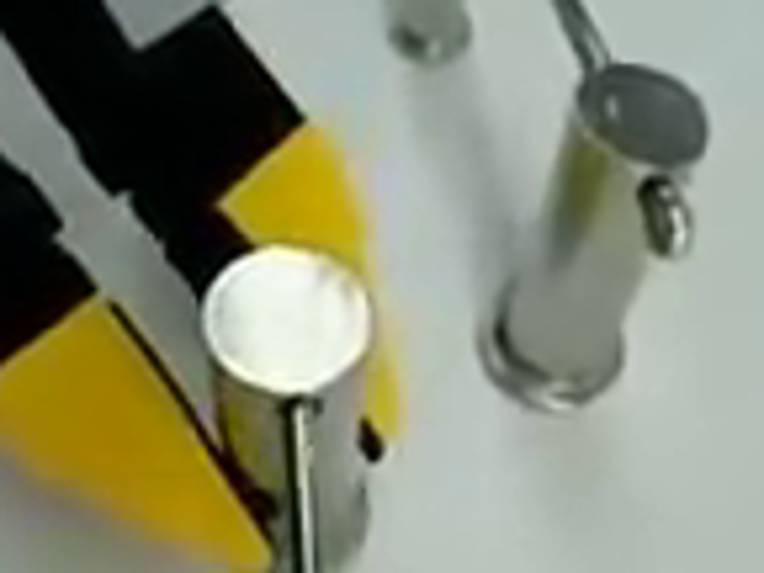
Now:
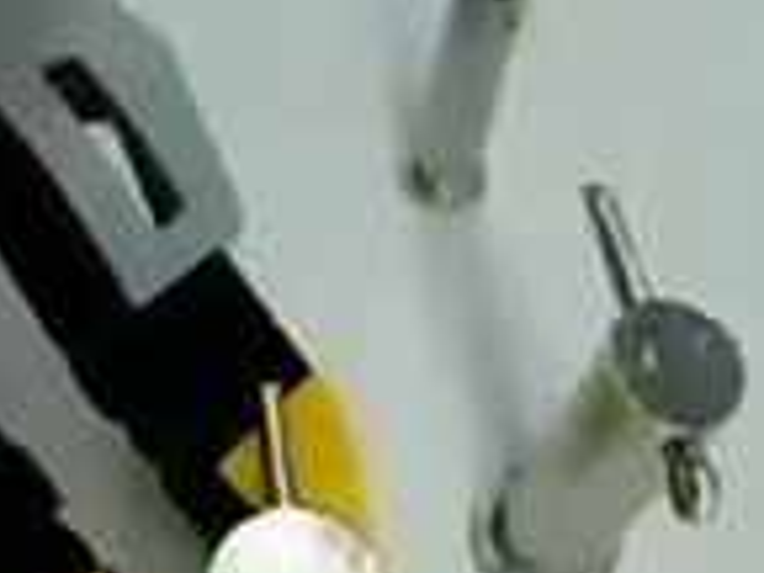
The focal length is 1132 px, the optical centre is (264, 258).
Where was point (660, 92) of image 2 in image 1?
out of view
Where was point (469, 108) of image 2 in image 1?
out of view
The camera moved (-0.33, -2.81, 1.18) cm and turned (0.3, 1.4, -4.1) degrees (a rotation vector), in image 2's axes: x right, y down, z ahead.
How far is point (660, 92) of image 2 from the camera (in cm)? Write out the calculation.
In image 1: out of view, so can't triangulate
Depth by eye ≈ 25.1 cm
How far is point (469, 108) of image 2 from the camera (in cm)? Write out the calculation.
In image 1: out of view, so can't triangulate
Depth by eye ≈ 20.4 cm
